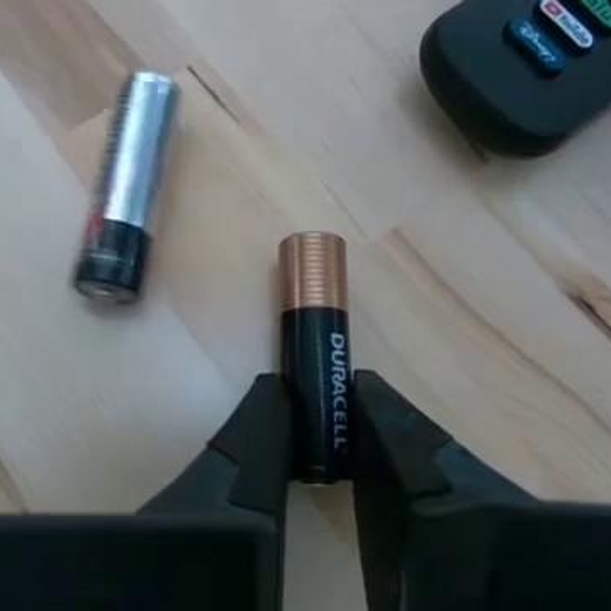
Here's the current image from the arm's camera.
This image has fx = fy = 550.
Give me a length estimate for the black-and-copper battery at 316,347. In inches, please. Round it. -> 2
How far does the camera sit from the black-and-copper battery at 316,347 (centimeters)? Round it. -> 10
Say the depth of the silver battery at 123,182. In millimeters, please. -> 109
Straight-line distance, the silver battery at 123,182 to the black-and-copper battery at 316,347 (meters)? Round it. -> 0.05
